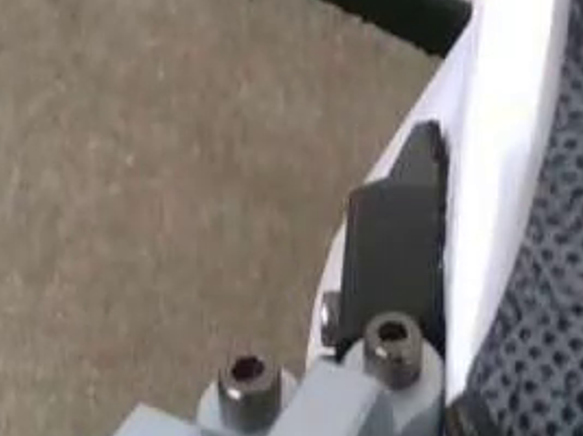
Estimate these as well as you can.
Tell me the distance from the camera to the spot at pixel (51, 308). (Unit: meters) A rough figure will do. 0.44
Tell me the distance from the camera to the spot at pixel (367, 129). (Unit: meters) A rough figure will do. 0.54
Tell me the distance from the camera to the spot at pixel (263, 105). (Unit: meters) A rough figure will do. 0.52
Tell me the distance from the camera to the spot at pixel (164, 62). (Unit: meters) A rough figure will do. 0.51
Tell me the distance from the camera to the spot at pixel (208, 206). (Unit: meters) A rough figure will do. 0.49
